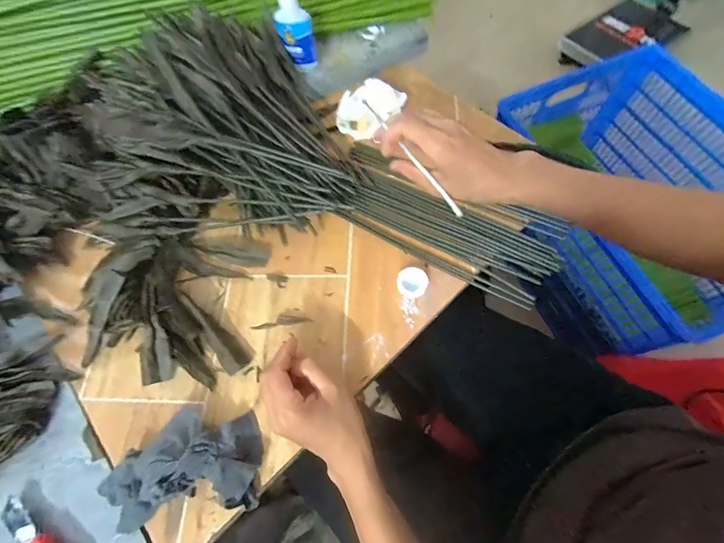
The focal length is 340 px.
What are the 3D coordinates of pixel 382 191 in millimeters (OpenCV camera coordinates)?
(26, -102, 438)

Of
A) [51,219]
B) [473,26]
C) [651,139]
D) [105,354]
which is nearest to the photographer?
[105,354]

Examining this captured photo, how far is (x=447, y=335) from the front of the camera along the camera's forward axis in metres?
0.53

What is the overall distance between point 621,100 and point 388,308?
1057 millimetres

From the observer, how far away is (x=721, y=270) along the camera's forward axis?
30.0 cm

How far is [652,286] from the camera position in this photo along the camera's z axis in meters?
0.63

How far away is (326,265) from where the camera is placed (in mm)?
406

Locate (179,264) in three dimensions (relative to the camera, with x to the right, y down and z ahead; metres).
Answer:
(-0.217, -0.009, 0.408)

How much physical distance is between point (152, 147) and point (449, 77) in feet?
6.93

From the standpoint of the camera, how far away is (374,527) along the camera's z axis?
0.29m

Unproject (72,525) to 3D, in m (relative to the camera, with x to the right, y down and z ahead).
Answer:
(-0.267, 0.234, 0.316)

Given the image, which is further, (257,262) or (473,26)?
(473,26)

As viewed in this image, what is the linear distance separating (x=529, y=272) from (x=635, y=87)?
0.91m

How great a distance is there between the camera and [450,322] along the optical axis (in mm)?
527

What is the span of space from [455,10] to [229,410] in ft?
7.65

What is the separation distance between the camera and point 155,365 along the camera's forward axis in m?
0.35

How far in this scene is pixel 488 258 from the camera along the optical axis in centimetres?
39.1

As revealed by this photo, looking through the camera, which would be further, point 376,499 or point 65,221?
point 65,221

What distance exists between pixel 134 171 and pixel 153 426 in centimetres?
28.0

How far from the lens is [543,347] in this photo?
1.507 ft

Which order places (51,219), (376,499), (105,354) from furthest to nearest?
(51,219) → (105,354) → (376,499)

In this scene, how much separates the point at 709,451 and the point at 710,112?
0.85 meters
